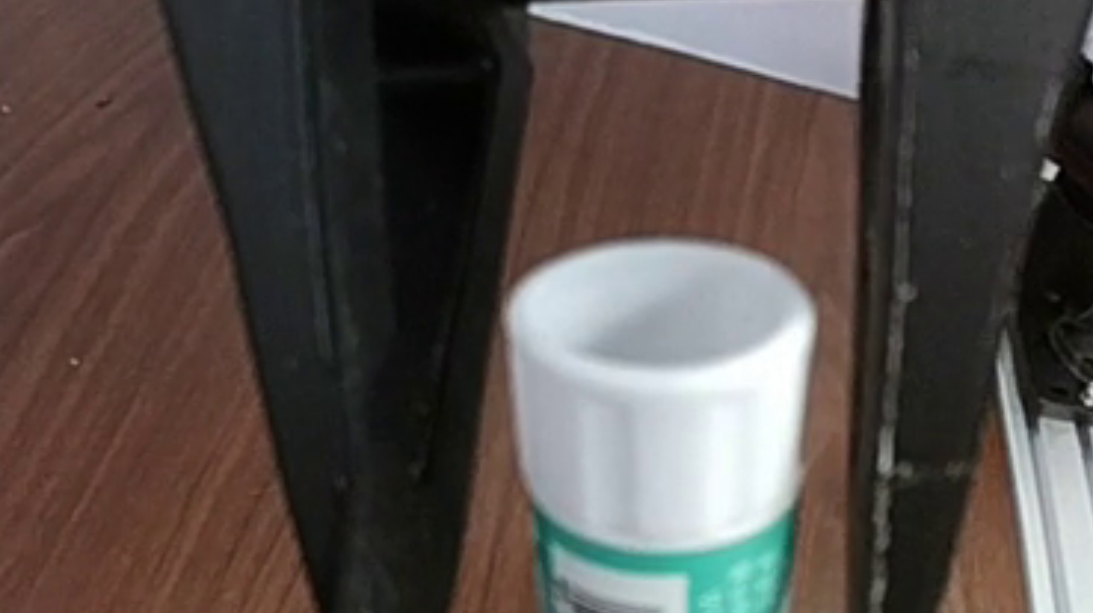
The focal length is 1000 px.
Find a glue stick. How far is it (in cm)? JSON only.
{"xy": [659, 350], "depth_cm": 5.5}
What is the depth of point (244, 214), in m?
0.064
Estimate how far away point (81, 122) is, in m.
0.463
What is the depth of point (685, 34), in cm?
66.0
